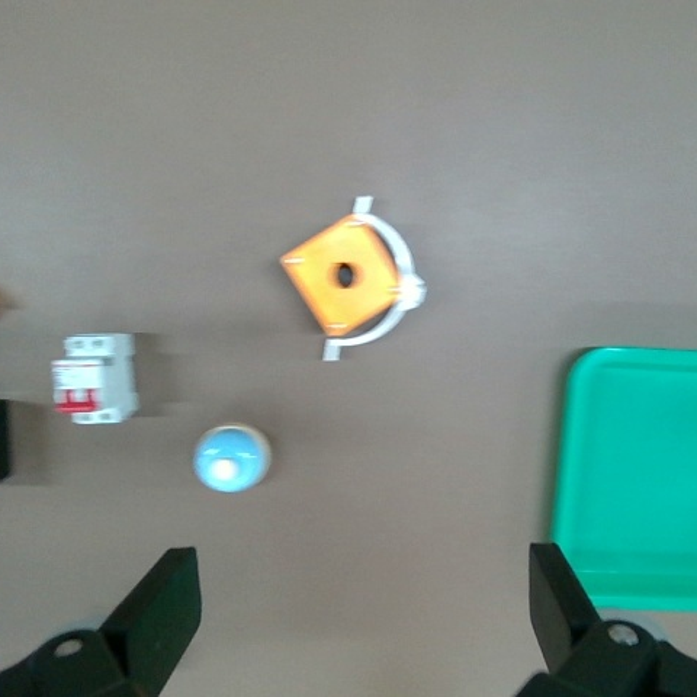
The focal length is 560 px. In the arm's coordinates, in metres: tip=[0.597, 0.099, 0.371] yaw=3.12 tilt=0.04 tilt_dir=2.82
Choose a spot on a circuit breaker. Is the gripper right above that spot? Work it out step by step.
Circuit breaker: at (93, 381)
Spot straight below the gripper: (372, 363)
Error right in the image ≈ -0.231 m
Error up in the image ≈ 0.000 m
Image right, in the arm's axes = (cos(yaw), sin(yaw)) = (cos(3.12), sin(3.12)) = (-1.000, 0.022)
Image up, in the arm's axes = (-sin(yaw), cos(yaw)) = (-0.022, -1.000)
Move = error right × image right + error up × image up = -0.231 × (-1.000, 0.022) + 0.000 × (-0.022, -1.000) = (0.231, -0.005) m
Goal = tip + move = (0.597, 0.099) + (0.231, -0.005) = (0.828, 0.094) m
Distance to move = √(0.231² + (-0.005)²) = 0.231 m
Lined up (within 0.02 m)? 0.231 ≥ 0.02, so no
